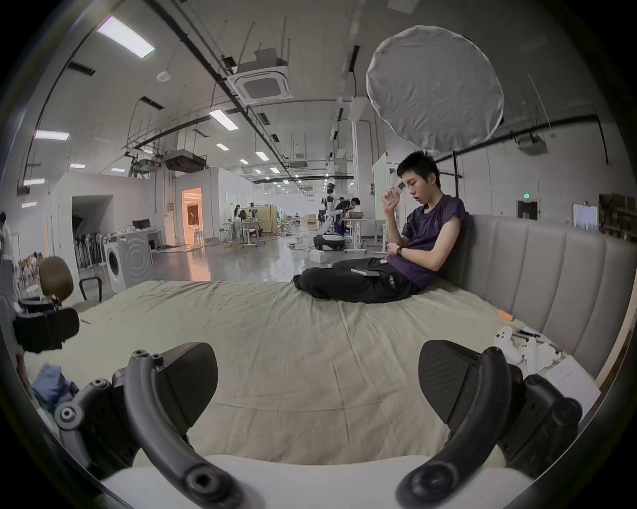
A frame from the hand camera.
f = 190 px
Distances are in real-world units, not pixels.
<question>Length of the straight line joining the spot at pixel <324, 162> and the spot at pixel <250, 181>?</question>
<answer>Around 3.12 m, point to point.</answer>
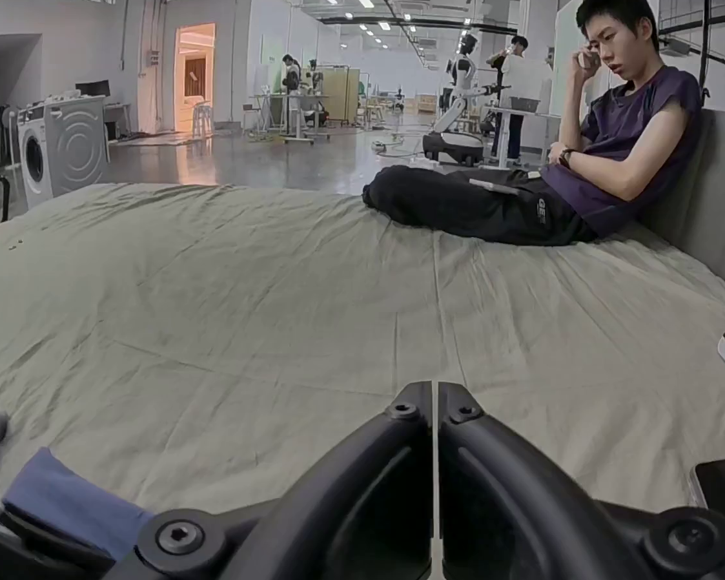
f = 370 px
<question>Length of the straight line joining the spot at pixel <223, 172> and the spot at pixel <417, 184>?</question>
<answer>Around 3.64 m, point to point.</answer>
